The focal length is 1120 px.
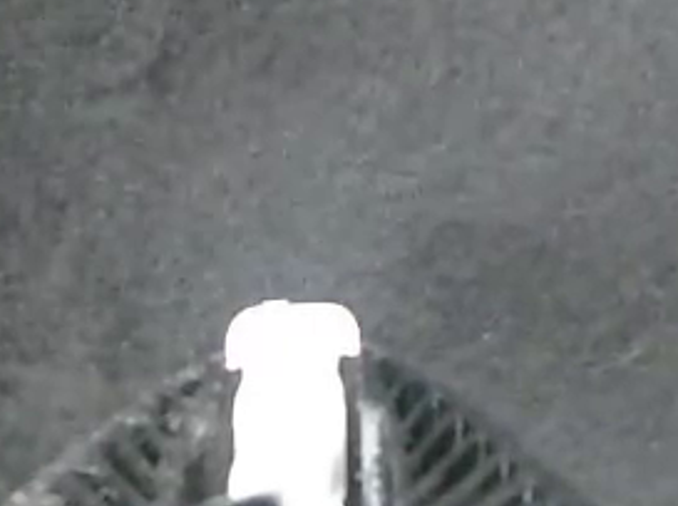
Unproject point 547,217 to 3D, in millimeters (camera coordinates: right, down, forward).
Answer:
(29, -5, 158)

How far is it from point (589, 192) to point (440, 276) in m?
0.02

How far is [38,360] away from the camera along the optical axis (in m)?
0.16

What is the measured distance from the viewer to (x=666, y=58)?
0.499ft

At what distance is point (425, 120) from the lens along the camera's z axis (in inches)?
6.05

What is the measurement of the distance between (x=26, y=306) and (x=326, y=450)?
0.199 ft

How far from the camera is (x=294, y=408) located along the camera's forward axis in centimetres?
12.0

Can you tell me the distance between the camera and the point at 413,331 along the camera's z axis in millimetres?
162

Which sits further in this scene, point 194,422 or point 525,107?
point 525,107

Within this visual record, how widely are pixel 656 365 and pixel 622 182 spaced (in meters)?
0.03

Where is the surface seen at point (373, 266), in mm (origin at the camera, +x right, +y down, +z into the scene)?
(5, 2, 159)

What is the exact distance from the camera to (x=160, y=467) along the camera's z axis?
0.10 metres

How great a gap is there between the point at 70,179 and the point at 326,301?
3.9cm

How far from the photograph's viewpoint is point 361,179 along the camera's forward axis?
0.16 metres

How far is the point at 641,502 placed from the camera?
0.17 meters

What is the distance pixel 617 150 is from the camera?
6.12 inches

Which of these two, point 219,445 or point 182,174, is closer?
point 219,445

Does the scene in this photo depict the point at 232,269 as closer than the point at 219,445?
No

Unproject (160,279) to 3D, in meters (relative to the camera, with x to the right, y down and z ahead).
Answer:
(-0.025, 0.004, 0.159)
